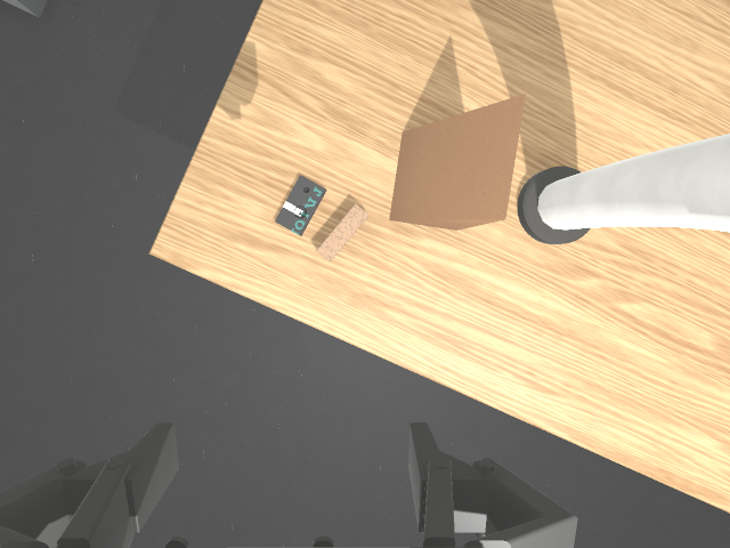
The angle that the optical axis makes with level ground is 86 degrees.
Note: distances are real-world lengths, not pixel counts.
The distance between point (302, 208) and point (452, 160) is 17.9 cm.
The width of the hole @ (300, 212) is 1.5 cm.
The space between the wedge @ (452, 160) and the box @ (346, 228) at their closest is 2.5 cm.
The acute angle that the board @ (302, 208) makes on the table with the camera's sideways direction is 61 degrees.
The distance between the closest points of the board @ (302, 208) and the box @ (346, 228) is 2.5 cm.
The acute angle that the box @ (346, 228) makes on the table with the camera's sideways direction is 50 degrees.
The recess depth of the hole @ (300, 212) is 0.7 cm.
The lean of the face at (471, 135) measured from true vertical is 28 degrees.
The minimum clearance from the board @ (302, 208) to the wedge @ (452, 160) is 7.7 cm.
